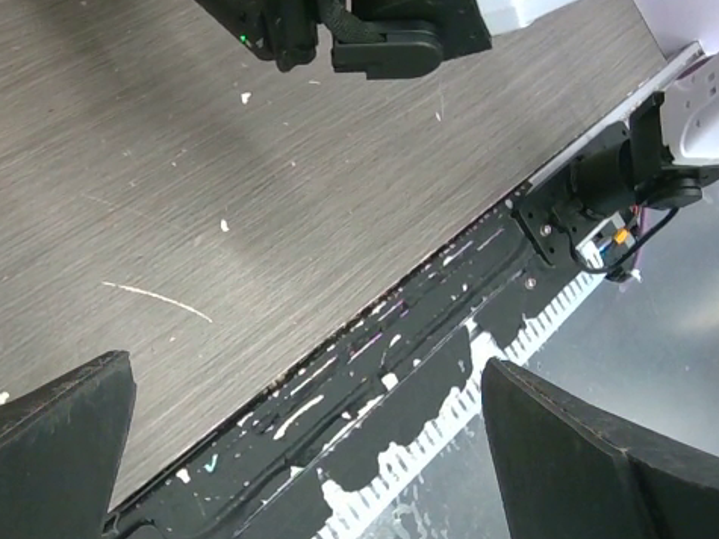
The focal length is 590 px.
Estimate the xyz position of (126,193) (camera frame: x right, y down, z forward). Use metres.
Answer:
(-0.164, -0.054, 0.408)

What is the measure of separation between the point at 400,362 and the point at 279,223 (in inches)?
5.89

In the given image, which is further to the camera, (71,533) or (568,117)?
(568,117)

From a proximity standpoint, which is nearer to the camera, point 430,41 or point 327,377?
point 430,41

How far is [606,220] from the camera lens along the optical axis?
2.080 feet

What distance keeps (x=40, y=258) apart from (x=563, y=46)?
0.563 m

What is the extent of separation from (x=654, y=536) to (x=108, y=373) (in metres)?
0.103

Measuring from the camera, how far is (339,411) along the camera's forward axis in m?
0.453

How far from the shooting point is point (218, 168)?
44.4 centimetres

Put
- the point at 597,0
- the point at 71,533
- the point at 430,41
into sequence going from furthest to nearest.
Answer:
1. the point at 597,0
2. the point at 430,41
3. the point at 71,533

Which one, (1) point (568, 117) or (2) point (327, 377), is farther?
(1) point (568, 117)

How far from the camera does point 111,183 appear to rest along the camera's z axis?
404 millimetres

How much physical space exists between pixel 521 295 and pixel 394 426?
182mm

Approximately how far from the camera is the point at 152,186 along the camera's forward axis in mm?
417

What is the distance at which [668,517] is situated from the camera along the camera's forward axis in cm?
7.6

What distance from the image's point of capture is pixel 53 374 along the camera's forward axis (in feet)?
1.192

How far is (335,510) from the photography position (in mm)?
435

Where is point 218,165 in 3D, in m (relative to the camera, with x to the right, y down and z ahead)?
(-0.106, -0.078, 0.444)

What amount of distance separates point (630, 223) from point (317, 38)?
46.7cm

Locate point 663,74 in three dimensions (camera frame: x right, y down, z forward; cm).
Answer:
(35.8, -22.9, 73.6)

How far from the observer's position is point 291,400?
1.434ft

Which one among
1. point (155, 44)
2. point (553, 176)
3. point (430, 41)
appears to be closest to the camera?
point (430, 41)

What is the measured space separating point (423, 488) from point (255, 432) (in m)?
0.149
